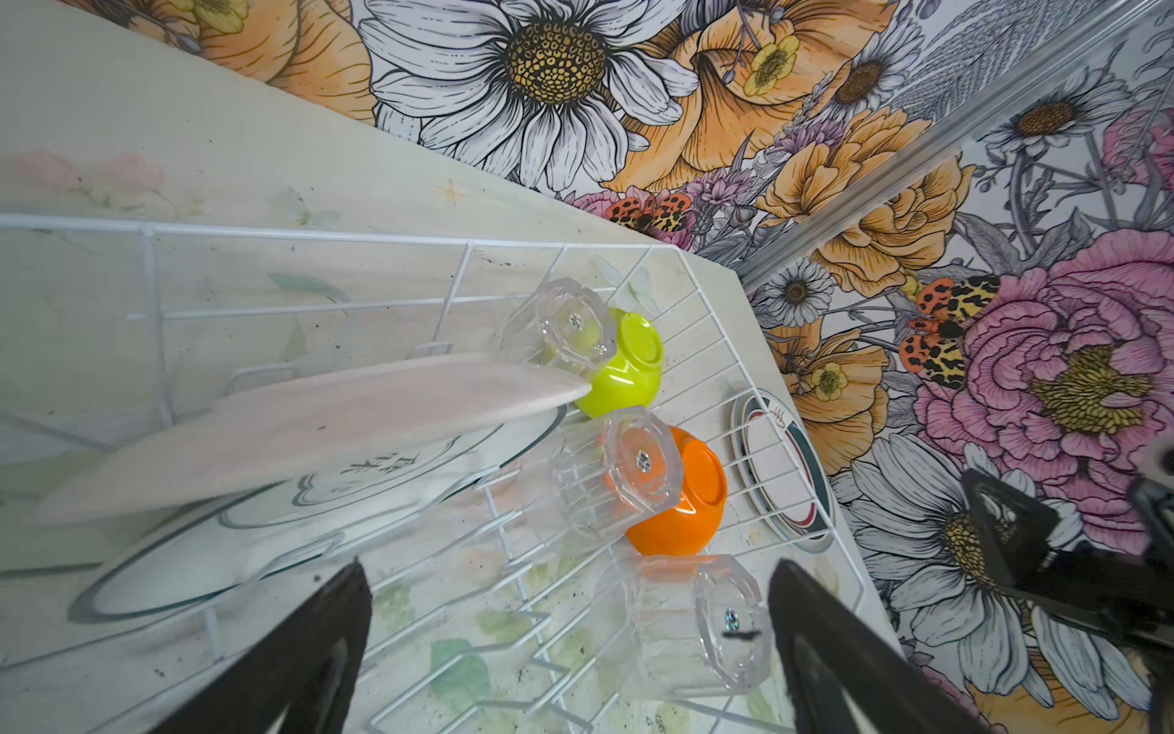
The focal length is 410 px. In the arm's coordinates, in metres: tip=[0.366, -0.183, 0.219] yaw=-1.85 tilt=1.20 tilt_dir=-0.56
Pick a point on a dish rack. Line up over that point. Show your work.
Dish rack: at (474, 594)
Going straight down, the gripper lands at: (355, 649)
Offset right in the picture ~ 0.065 m
Offset up in the picture ~ 0.029 m
Picture right, in the arm's axes = (cos(yaw), sin(yaw)) = (cos(-1.85), sin(-1.85)) = (-0.276, -0.961)
Picture up, in the arm's axes = (-sin(yaw), cos(yaw)) = (0.961, -0.276)
Move = offset right * picture right + offset up * picture up = 0.065 * (-0.276, -0.961) + 0.029 * (0.961, -0.276) = (0.010, -0.070) m
Target = tip + move = (0.366, -0.183) + (0.010, -0.070) = (0.376, -0.253) m
Length of the move = sqrt(0.010**2 + (-0.070)**2) = 0.071 m
Lined up before moving (within 0.02 m)? 0.071 >= 0.02, so no
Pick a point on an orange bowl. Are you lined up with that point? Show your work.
Orange bowl: at (674, 533)
Going straight down, the gripper lands at: (355, 649)
Offset right in the picture ~ 0.197 m
Offset up in the picture ~ 0.070 m
Picture right, in the arm's axes = (cos(yaw), sin(yaw)) = (cos(-1.85), sin(-1.85)) = (-0.276, -0.961)
Picture up, in the arm's axes = (-sin(yaw), cos(yaw)) = (0.961, -0.276)
Move = offset right * picture right + offset up * picture up = 0.197 * (-0.276, -0.961) + 0.070 * (0.961, -0.276) = (0.013, -0.209) m
Target = tip + move = (0.366, -0.183) + (0.013, -0.209) = (0.379, -0.392) m
Length of the move = sqrt(0.013**2 + (-0.209)**2) = 0.209 m
Lined up (within 0.02 m)? 0.209 >= 0.02, so no
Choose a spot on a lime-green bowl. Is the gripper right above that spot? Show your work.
Lime-green bowl: at (625, 386)
Going straight down, the gripper lands at: (355, 649)
Offset right in the picture ~ 0.151 m
Offset up in the picture ~ 0.174 m
Picture right, in the arm's axes = (cos(yaw), sin(yaw)) = (cos(-1.85), sin(-1.85)) = (-0.276, -0.961)
Picture up, in the arm's axes = (-sin(yaw), cos(yaw)) = (0.961, -0.276)
Move = offset right * picture right + offset up * picture up = 0.151 * (-0.276, -0.961) + 0.174 * (0.961, -0.276) = (0.126, -0.193) m
Target = tip + move = (0.366, -0.183) + (0.126, -0.193) = (0.492, -0.376) m
Length of the move = sqrt(0.126**2 + (-0.193)**2) = 0.230 m
Lined up (within 0.02 m)? 0.230 >= 0.02, so no
